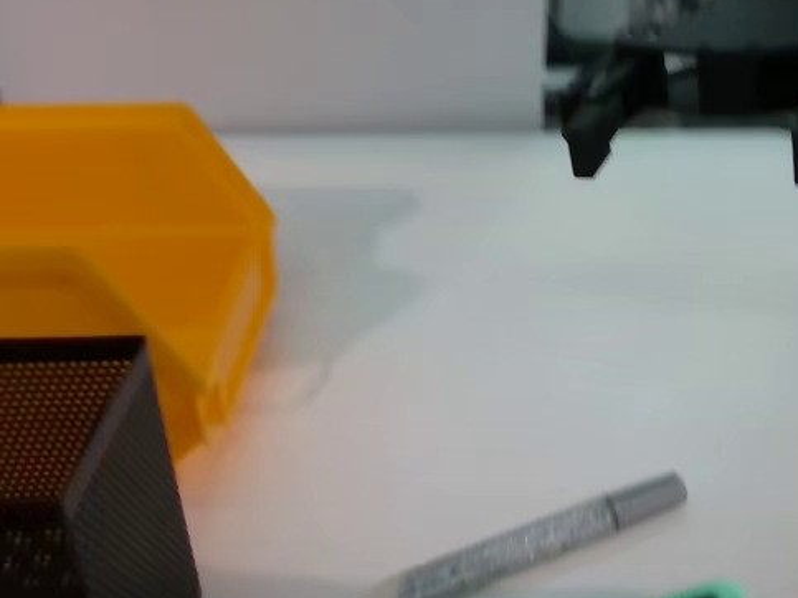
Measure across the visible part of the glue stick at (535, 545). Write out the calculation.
Physical span: about 1.4 cm
Edge pixels: (527, 524), (543, 562)
Apparent span = sqrt((543 - 527)^2 + (562 - 524)^2) = 41 px
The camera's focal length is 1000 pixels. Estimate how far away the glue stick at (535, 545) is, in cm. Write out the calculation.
Depth = focal length * physical span / apparent span = 1000 * 1.4 / 41 = 34.1 cm
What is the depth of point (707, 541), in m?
0.373
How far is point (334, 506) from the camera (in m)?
0.391
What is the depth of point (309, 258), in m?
0.567
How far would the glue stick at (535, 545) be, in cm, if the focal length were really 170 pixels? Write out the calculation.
Depth = focal length * physical span / apparent span = 170 * 1.4 / 41 = 5.8 cm
